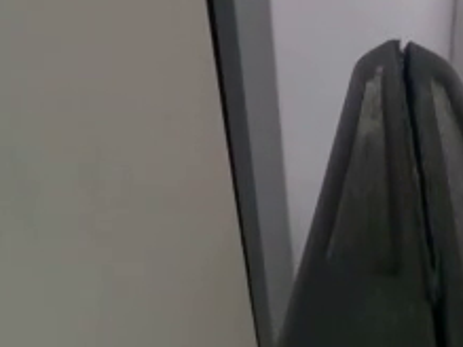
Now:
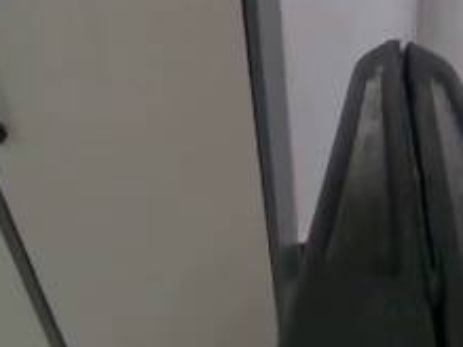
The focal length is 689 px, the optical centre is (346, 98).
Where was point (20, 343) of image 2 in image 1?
out of view
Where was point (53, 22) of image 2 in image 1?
out of view
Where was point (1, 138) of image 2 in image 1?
out of view
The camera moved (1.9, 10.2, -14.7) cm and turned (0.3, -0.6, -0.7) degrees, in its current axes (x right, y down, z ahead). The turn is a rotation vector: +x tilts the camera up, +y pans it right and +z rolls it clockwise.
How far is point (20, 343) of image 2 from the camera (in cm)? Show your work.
Same point in image 1: out of view, so can't triangulate
Depth ≈ 72.2 cm
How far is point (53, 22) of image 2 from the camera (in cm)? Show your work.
Same point in image 1: out of view, so can't triangulate
Depth ≈ 50.7 cm
